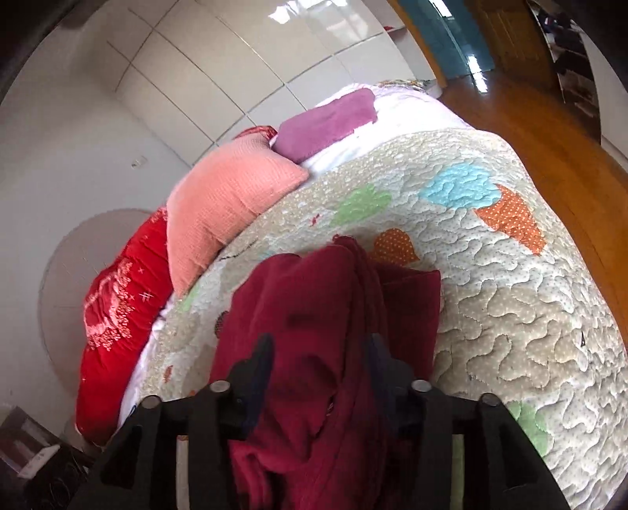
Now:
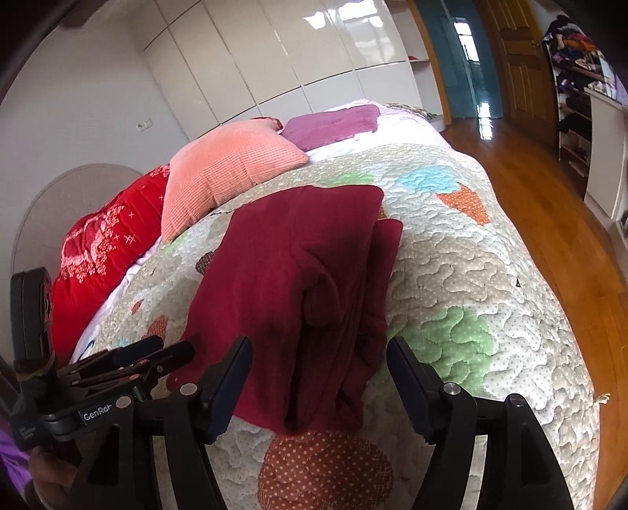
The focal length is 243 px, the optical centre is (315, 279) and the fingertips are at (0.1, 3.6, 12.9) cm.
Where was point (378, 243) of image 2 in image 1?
[413, 311]
